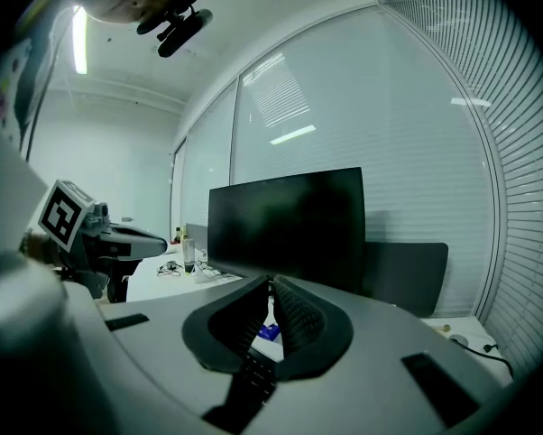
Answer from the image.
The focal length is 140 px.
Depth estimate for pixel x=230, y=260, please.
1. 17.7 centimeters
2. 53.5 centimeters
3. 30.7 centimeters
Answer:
2
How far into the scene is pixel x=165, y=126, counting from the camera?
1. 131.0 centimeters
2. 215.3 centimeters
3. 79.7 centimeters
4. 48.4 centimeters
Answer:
2
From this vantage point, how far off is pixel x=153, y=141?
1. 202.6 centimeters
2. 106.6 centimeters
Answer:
1
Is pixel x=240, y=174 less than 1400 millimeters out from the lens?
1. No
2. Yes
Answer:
2
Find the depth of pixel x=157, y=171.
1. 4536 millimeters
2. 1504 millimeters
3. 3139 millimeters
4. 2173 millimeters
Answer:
4
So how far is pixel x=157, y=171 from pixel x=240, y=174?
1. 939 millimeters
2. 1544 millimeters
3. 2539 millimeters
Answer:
3
